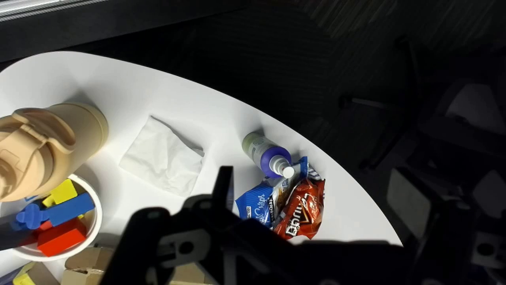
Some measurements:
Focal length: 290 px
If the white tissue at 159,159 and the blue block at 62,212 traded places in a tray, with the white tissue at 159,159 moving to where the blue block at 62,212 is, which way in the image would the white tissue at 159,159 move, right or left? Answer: left
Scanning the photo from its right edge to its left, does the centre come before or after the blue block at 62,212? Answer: before
